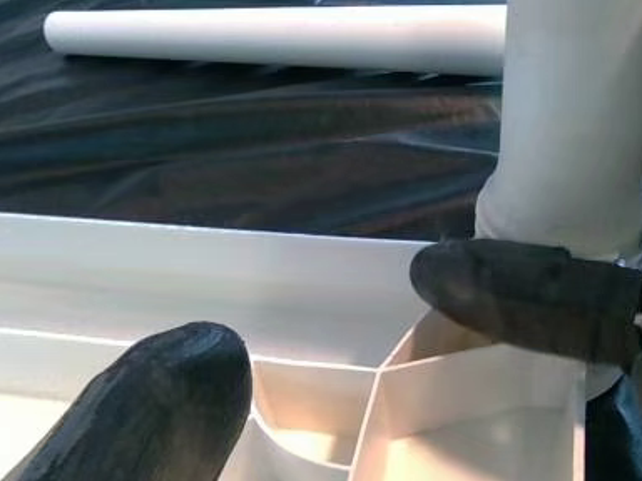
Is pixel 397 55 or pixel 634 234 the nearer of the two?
pixel 634 234

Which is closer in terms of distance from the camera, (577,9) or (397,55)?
(577,9)

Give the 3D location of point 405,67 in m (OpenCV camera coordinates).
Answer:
(0.050, -0.099, 0.392)

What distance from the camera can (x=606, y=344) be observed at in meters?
0.16

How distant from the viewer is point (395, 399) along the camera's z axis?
183 millimetres

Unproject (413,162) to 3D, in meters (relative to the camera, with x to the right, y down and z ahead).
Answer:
(0.045, -0.037, 0.322)

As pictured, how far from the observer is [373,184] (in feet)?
1.03

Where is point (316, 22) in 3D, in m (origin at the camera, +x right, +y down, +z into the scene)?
(-0.001, -0.127, 0.408)

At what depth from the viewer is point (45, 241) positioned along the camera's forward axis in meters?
0.27

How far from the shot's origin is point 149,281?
260 millimetres

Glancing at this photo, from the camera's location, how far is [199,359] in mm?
84

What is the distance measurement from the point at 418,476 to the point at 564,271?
6.7cm

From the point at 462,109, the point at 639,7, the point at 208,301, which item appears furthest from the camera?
the point at 462,109

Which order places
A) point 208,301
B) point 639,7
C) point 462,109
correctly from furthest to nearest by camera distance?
point 462,109
point 208,301
point 639,7

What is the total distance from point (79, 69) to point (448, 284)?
0.34m

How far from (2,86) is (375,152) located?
0.26 m

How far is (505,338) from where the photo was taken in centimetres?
17.8

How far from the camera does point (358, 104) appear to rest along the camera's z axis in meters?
0.37

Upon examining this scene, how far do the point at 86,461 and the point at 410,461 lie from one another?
0.13 metres

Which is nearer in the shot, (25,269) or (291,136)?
(25,269)

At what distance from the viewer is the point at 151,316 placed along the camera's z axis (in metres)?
0.26

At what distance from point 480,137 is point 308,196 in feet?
0.30

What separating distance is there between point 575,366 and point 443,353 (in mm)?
39
